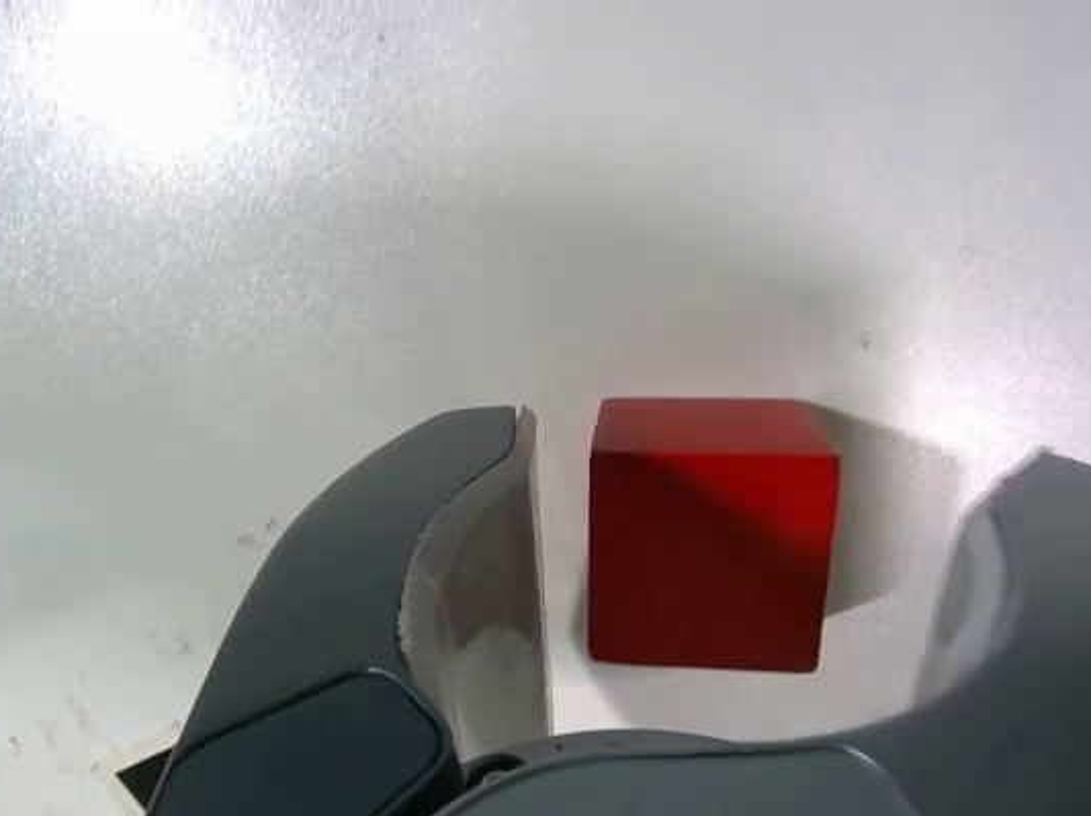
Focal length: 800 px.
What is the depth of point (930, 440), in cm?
16.1
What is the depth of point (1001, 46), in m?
0.137
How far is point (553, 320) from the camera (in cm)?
16.4
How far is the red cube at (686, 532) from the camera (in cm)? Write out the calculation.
True span ≈ 3.9 cm
Opposite edges: (590, 530), (833, 537)
Span in pixels = √((833 − 590)² + (537 − 530)²) = 243 px
Distance = focal length × true span ÷ span in pixels = 800 × 3.9 ÷ 243 = 12.8 cm
